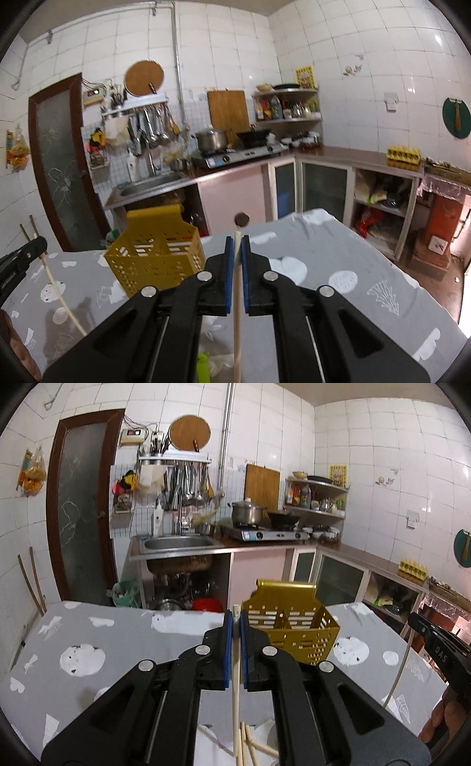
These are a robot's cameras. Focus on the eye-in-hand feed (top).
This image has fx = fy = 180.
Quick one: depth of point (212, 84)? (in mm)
1557
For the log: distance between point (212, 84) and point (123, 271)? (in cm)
179
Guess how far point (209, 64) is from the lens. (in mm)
1478
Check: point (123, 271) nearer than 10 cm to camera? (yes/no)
no
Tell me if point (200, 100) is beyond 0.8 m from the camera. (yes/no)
yes
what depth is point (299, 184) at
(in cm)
157
